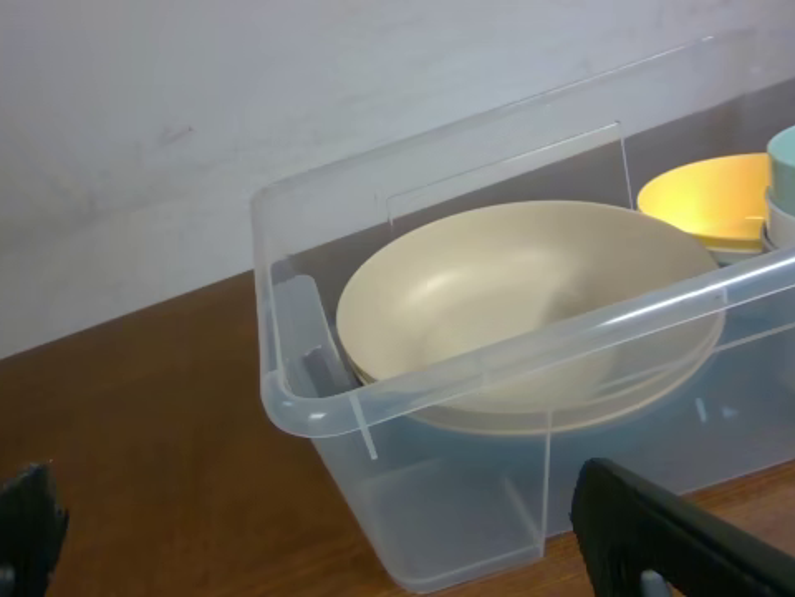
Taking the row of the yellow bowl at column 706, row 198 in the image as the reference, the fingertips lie below it.
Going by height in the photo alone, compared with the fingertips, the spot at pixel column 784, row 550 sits lower.
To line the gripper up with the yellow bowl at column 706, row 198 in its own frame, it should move 26.5 cm right and 2.7 cm down.
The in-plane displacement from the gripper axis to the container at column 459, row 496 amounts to 5.4 cm right and 9.0 cm down.
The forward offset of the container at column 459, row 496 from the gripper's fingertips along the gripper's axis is 8.5 cm.
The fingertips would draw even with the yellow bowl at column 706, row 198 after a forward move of 29.3 cm.
